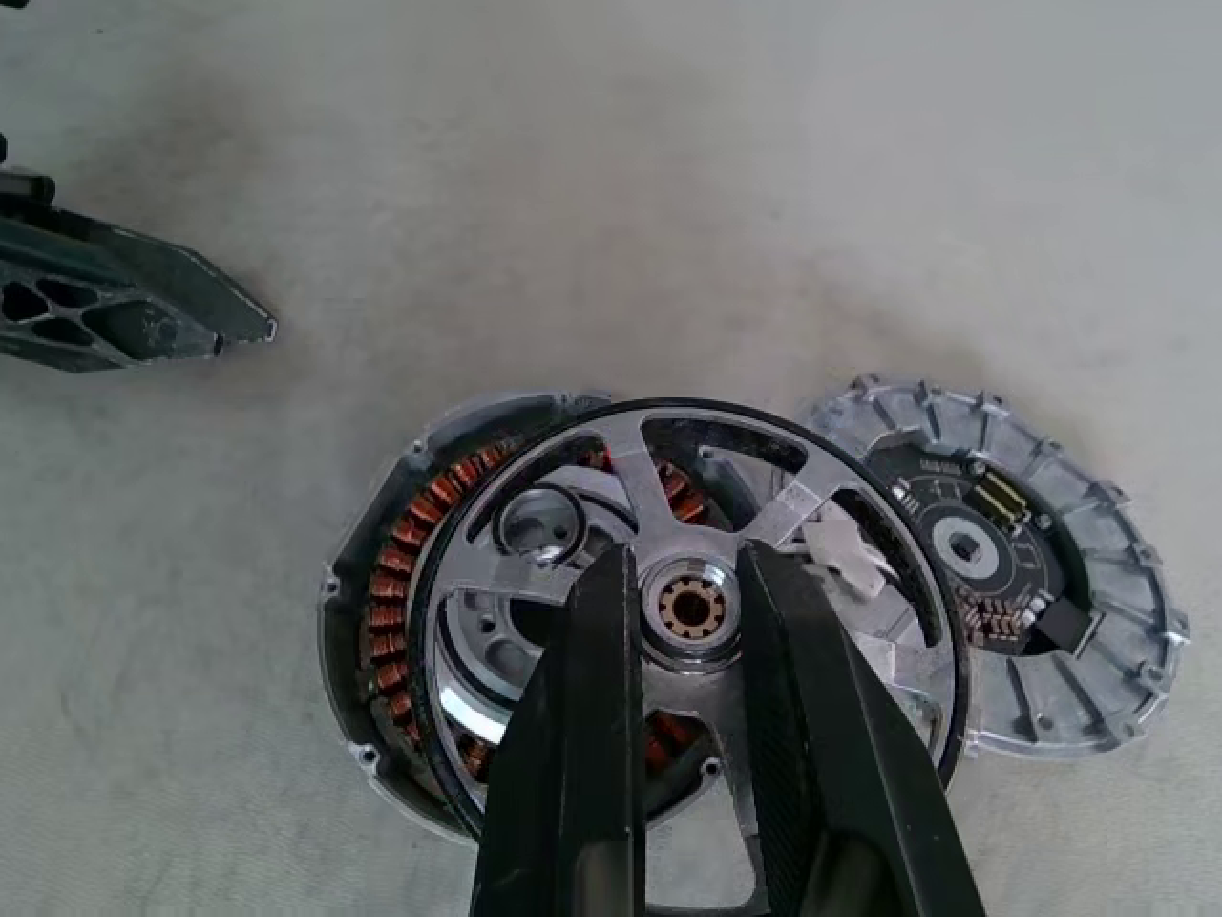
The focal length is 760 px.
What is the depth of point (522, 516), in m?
0.109
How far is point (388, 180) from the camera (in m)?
0.237
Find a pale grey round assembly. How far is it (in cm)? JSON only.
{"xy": [1075, 629], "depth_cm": 16.1}
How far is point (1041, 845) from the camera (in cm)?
15.0
